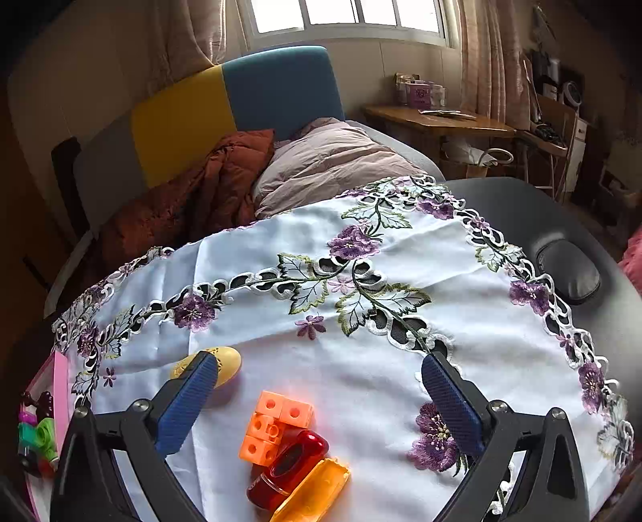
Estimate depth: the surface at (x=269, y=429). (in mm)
About 155 mm.
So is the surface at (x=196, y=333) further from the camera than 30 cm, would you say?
no
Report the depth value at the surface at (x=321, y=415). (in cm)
Looks like 17.6 cm.
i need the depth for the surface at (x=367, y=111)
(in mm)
It's about 889 mm away.
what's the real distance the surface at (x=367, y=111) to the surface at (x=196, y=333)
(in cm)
109.2 cm
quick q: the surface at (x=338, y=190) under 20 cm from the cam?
no
